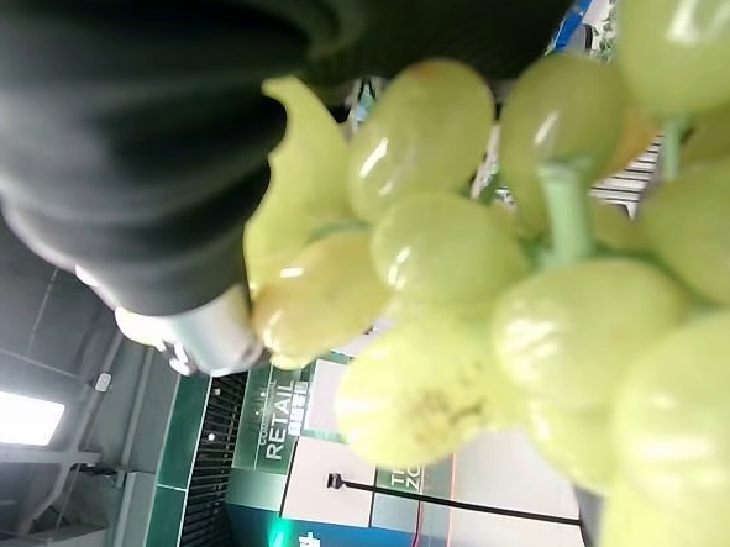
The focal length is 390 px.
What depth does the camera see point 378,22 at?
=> Relative to the camera, point 378,22 sits at a depth of 0.065m.
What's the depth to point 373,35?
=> In this image, the depth of point 373,35 is roughly 0.068m.
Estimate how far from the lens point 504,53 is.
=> From where the picture was taken, point 504,53 is about 0.076m away.
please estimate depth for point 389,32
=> The depth at point 389,32 is 0.068m.
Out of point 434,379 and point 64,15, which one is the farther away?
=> Comparing how far point 434,379 and point 64,15 are from the camera, the farther is point 434,379.
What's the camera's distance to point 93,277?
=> The camera sees point 93,277 at a depth of 0.063m.
